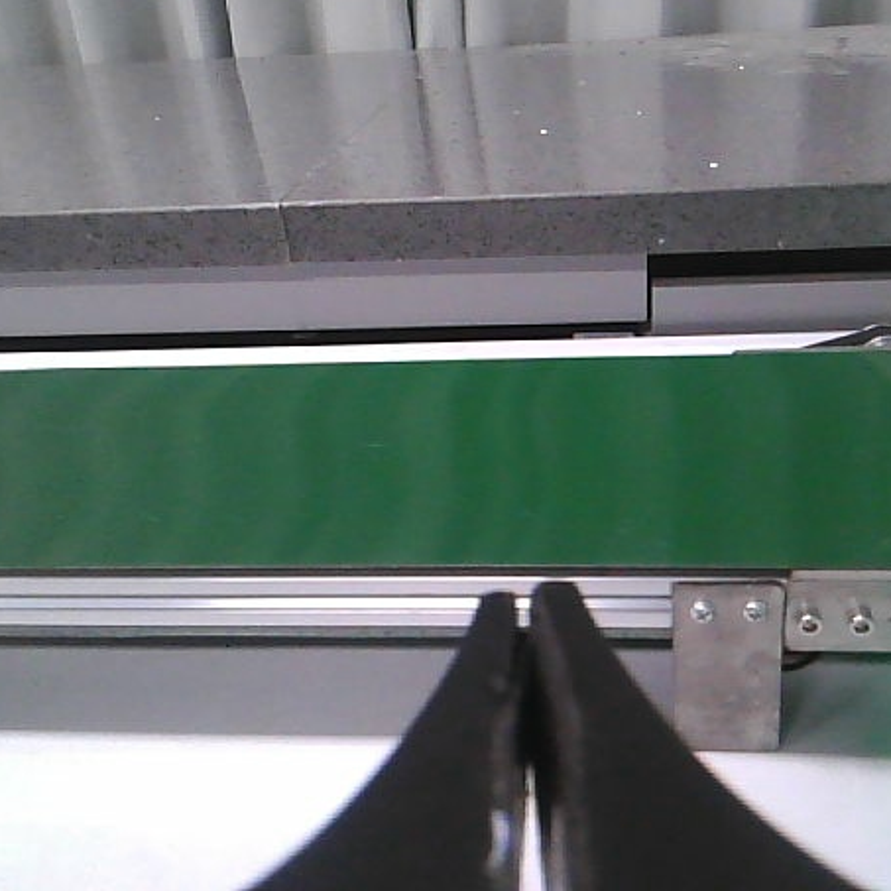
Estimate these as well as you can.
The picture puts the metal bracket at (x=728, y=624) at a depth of 301 mm.
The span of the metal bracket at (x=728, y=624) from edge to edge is 33 mm.
